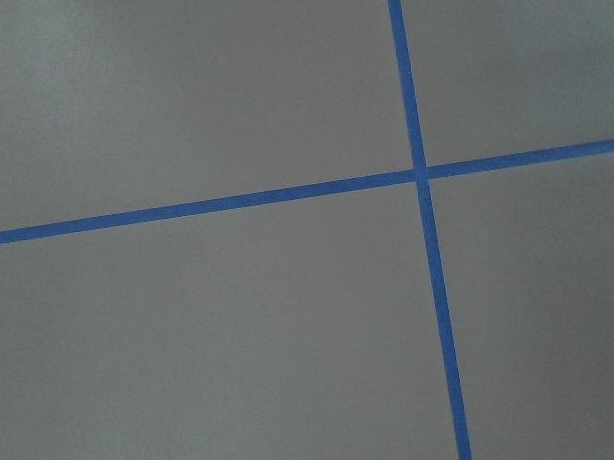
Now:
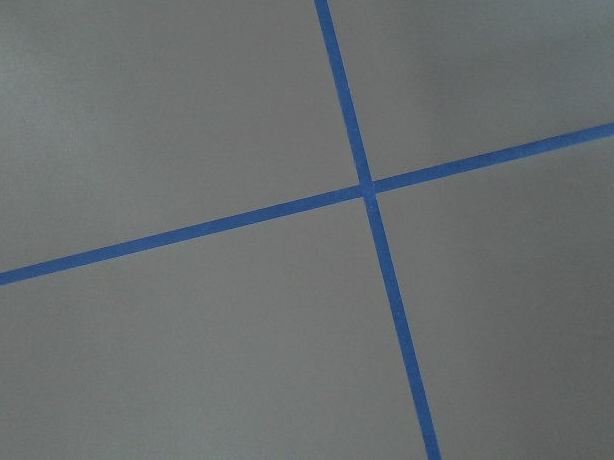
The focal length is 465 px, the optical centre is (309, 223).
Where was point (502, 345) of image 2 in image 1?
[540, 340]
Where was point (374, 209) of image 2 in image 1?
[426, 194]
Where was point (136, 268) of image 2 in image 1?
[183, 232]
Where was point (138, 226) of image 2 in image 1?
[188, 190]
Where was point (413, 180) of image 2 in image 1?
[467, 169]
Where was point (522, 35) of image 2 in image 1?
[587, 37]
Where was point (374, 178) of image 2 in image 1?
[428, 164]
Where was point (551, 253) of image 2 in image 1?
[597, 254]
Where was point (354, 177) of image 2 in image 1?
[408, 161]
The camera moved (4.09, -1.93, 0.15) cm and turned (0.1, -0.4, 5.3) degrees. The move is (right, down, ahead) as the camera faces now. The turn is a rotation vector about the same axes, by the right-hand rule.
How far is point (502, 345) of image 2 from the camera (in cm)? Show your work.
In image 1: (540, 340)
Lens distortion: small
Without the rotation = (540, 340) rotated by (-0.1, 0.4, -5.3) degrees = (554, 319)
Disparity in x = 554 - 502 = 52 px
Pixels from centre = 554 - 309 = 245 px
Depth = (focal length · move right - pixels from centre · move ahead) / disparity = (465 · 4.09 - 245 · 0.15) / 52 = (1901.85 - 36.75) / 52 = 1865.1 / 52 = 35.9 cm
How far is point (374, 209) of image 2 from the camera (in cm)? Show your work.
In image 1: (426, 194)
Lens distortion: small
Without the rotation = (426, 194) rotated by (-0.1, 0.4, -5.3) degrees = (426, 184)
Disparity in x = 426 - 374 = 52 px
Pixels from centre = 426 - 309 = 117 px
Depth = (focal length · move right - pixels from centre · move ahead) / disparity = (465 · 4.09 - 117 · 0.15) / 52 = (1901.85 - 17.55) / 52 = 1884.3 / 52 = 36.2 cm
